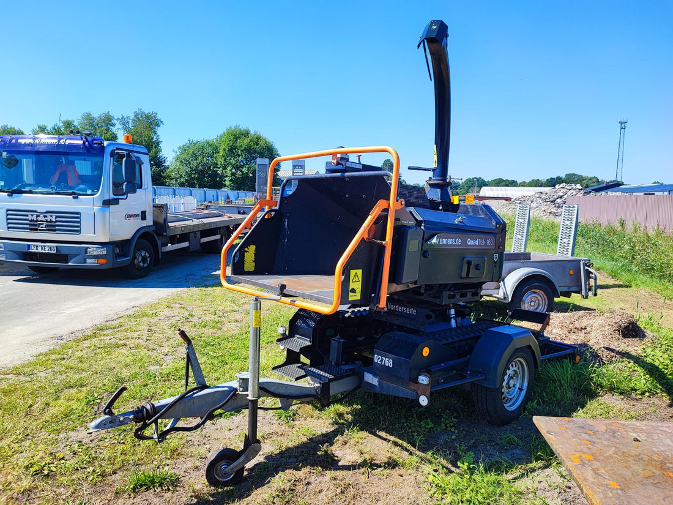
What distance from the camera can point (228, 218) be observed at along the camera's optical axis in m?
15.5

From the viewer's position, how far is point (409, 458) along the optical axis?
349 cm

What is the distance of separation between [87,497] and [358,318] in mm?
2544

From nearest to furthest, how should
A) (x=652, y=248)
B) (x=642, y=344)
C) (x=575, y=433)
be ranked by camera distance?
(x=575, y=433), (x=642, y=344), (x=652, y=248)

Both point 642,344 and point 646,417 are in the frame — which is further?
point 642,344

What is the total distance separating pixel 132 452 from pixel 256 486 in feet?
3.33

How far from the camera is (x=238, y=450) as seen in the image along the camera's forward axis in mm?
3293

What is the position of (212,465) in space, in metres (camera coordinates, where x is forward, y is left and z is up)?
(2.96, 0.78, -1.34)

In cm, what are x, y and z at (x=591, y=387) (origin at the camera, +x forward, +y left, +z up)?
(475, -258, -137)

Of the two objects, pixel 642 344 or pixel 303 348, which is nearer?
pixel 303 348

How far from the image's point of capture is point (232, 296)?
8.77m

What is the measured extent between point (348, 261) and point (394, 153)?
80 cm

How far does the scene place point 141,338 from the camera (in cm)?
606

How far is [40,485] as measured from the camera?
3018mm

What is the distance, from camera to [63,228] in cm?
906

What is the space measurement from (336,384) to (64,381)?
2.81 meters

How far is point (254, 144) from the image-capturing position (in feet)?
214

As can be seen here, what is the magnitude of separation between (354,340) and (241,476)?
5.33 ft

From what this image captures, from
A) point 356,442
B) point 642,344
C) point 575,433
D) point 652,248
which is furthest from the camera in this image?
point 652,248

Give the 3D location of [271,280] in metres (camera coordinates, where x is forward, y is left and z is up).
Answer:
(4.04, 0.56, -0.24)

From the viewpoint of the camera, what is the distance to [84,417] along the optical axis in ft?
12.8

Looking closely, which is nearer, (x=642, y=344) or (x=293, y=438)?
(x=293, y=438)

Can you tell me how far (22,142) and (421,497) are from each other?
9886 mm
